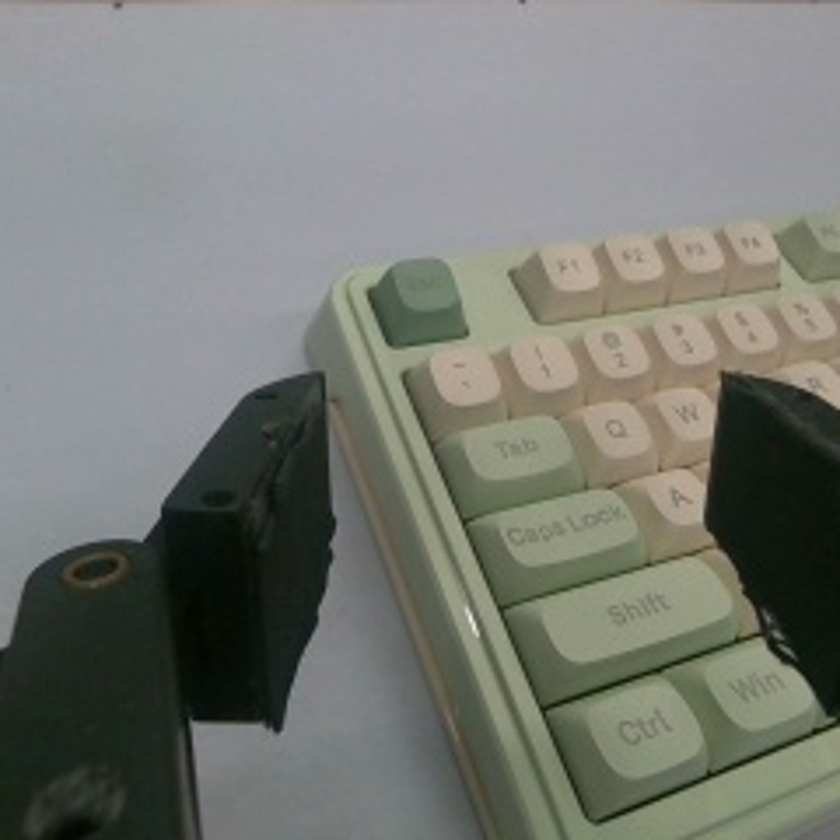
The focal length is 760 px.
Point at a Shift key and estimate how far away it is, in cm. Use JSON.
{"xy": [596, 635], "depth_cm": 13.0}
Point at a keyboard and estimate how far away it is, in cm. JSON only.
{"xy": [519, 362], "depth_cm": 16.4}
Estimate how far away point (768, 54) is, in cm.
39.6
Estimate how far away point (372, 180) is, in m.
0.268
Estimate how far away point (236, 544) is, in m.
0.071
